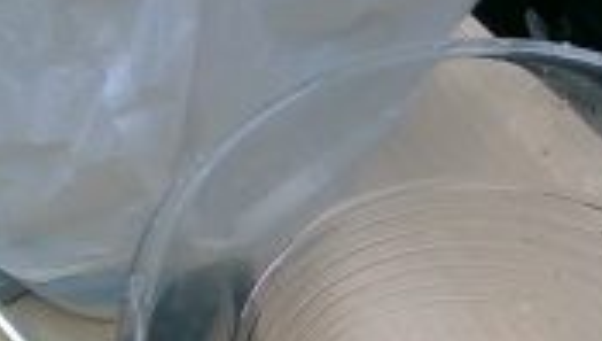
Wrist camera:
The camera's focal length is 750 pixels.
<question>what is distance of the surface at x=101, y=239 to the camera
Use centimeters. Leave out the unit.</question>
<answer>26.8</answer>
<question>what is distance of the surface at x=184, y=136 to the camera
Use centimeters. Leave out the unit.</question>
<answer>23.4</answer>
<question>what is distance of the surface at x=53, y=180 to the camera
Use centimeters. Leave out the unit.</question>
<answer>24.0</answer>
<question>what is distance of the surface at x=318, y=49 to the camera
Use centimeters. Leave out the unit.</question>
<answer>24.2</answer>
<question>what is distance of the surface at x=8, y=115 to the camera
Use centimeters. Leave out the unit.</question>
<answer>22.9</answer>
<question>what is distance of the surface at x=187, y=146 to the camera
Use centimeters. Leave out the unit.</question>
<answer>23.8</answer>
